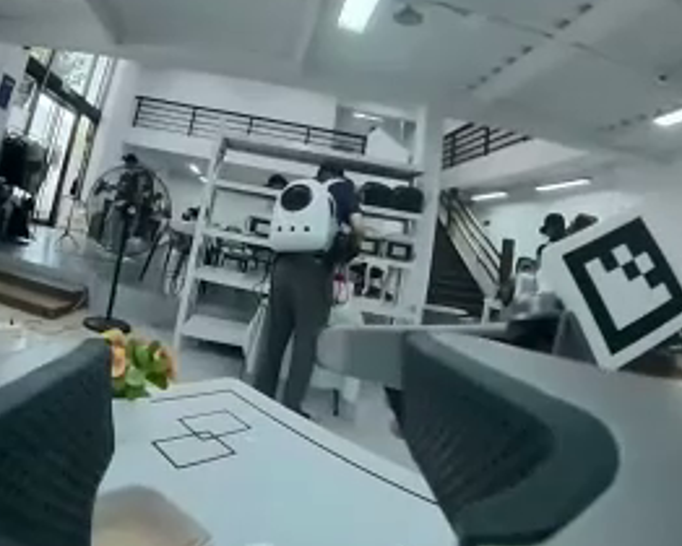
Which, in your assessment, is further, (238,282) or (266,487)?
(238,282)

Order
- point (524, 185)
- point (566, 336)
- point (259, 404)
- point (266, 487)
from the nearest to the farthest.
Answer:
1. point (566, 336)
2. point (266, 487)
3. point (259, 404)
4. point (524, 185)

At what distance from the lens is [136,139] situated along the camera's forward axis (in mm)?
3690

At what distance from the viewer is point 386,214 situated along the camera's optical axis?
3.50 metres

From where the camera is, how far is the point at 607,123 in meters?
4.00

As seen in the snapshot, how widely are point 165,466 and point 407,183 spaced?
11.730 feet

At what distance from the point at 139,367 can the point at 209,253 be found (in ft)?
10.34

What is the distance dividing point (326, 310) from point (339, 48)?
7.769ft

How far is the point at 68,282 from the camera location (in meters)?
2.98

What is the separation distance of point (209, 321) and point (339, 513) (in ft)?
10.23

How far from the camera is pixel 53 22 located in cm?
268.0

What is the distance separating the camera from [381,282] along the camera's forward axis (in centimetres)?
372.3

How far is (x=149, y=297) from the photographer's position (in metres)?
3.54

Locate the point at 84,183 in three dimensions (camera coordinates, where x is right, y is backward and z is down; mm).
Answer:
(-2860, -3732, -886)

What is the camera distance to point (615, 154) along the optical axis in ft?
14.08

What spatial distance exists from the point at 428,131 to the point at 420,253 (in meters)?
1.24

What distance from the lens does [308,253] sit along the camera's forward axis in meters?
2.26

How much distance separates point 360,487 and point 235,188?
2.98m

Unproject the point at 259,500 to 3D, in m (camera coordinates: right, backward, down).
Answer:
(-0.086, -0.451, 0.272)

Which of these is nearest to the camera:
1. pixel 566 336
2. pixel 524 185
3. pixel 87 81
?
pixel 566 336

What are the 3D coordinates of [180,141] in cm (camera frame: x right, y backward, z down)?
(-171.1, -379.5, -136.7)

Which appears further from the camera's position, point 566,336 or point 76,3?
point 76,3
